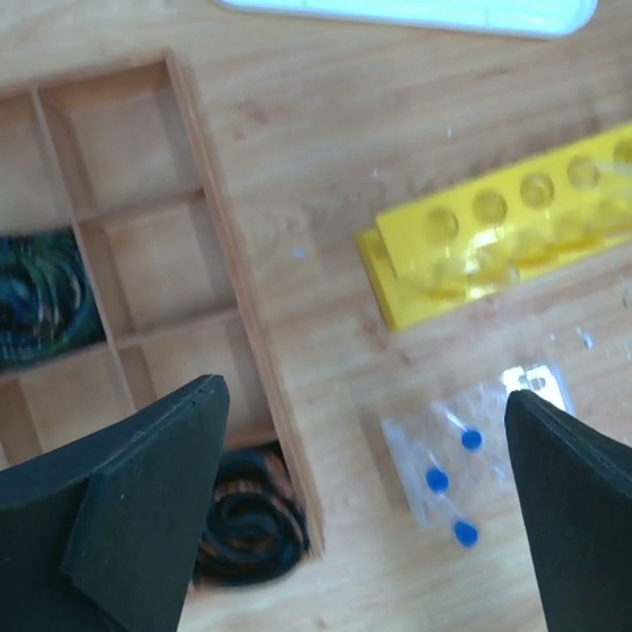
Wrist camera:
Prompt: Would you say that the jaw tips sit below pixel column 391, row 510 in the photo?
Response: No

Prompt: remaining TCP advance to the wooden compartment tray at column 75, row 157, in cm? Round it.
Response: 25 centimetres

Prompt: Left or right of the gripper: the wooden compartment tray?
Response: Left

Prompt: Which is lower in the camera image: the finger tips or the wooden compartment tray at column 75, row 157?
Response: The finger tips

